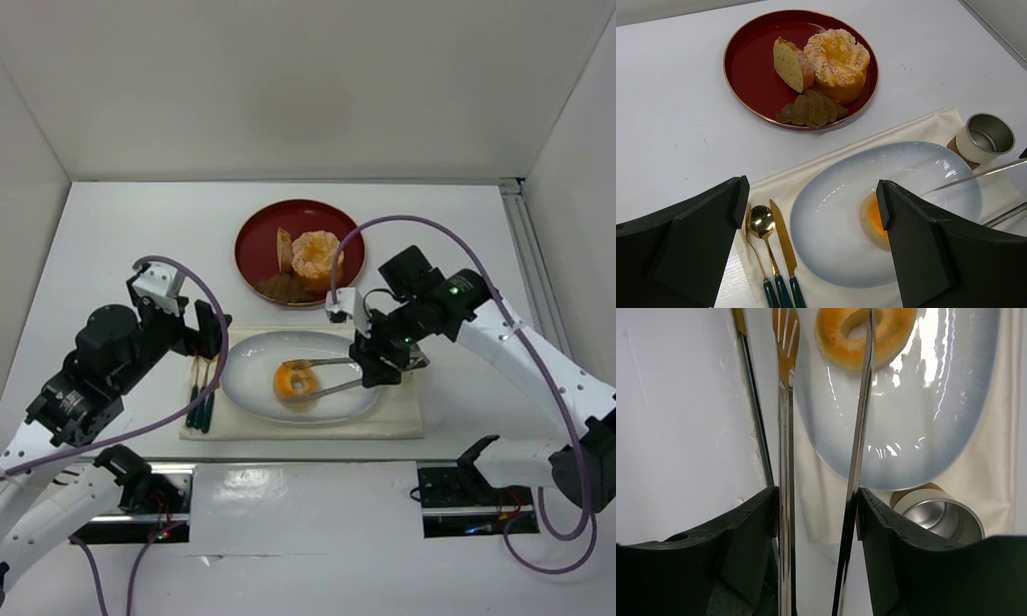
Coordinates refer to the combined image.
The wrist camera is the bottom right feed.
Tell me whether the jaws would still fall short of the bread at [841, 337] once pushed 10 inches along their axis.
no

fingertips—the plate at [924, 424] distance, in inches?
6.6

How should I move, left or right, to get my gripper in line with the bread at [841, 337]?
right

